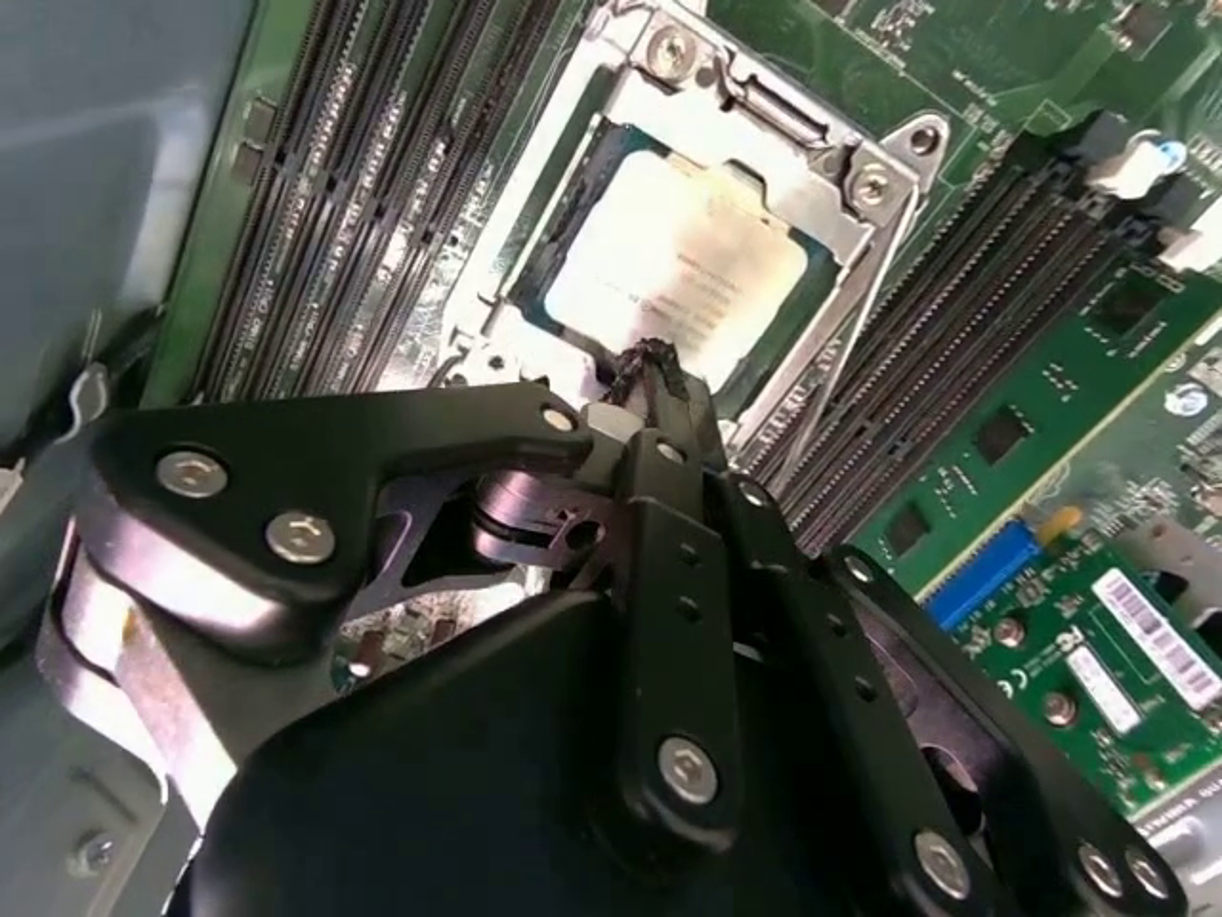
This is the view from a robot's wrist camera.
### how wide the cpu @ x=671, y=260 is?
Around 43 mm

### The cpu @ x=671, y=260 is how far from the socket @ x=871, y=182?
Around 41 mm

### Depth reading at the cpu @ x=671, y=260?
Around 151 mm

